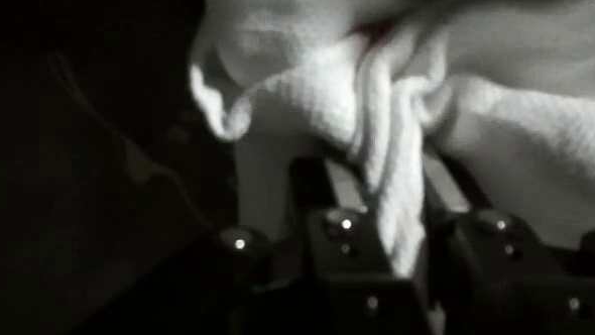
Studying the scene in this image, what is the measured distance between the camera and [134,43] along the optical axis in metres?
0.177

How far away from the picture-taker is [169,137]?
0.196m

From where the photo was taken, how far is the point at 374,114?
15.1cm

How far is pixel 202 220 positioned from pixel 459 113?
87 mm

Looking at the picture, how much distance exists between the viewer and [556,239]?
0.168 metres

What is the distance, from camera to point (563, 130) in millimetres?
156

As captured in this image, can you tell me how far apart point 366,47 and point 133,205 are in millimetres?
88

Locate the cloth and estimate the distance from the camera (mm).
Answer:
(536,64), 162 mm

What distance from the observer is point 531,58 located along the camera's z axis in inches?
6.35

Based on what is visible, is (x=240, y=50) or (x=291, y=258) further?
(x=240, y=50)

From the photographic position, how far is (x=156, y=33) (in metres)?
0.176

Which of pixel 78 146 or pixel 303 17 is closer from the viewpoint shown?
pixel 303 17

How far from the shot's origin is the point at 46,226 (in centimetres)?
21.4

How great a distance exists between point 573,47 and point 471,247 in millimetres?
58

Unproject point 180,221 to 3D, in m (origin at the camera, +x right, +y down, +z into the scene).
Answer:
(-0.034, 0.016, 0.214)

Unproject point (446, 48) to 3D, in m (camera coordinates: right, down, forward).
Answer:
(0.031, -0.025, 0.159)

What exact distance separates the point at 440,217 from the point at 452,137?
0.082 feet

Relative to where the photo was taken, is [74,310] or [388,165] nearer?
[388,165]
